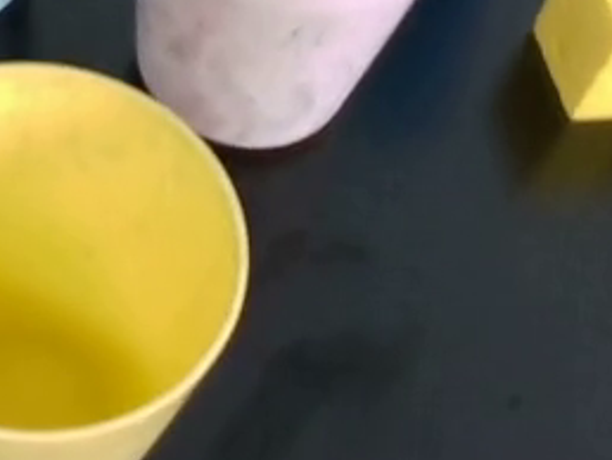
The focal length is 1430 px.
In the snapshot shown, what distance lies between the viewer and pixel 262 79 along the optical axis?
0.36m

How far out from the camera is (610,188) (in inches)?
16.37

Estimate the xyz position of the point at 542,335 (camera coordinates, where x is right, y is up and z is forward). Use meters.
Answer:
(0.060, -0.027, 0.381)

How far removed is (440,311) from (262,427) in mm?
61

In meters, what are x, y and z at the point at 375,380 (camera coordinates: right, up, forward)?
(0.017, -0.037, 0.360)

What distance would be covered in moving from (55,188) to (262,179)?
9.3 cm

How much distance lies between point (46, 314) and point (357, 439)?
0.263 feet

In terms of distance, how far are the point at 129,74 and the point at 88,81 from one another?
11.6 cm

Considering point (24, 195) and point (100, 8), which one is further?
point (100, 8)

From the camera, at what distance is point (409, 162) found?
40.1 cm

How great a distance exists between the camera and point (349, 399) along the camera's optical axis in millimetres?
355

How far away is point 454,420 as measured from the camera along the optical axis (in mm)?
359

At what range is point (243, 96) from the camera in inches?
14.37

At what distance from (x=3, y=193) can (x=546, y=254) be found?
0.526ft

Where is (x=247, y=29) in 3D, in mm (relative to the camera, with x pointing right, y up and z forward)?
(-14, 48, 338)

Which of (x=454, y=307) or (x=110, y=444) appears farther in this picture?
(x=454, y=307)

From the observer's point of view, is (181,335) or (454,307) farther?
(454,307)

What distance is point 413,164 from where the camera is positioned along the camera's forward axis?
0.40 m

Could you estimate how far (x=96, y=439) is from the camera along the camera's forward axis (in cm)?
24.4

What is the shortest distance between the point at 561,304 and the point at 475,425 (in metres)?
0.05

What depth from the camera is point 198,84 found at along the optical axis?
366 mm
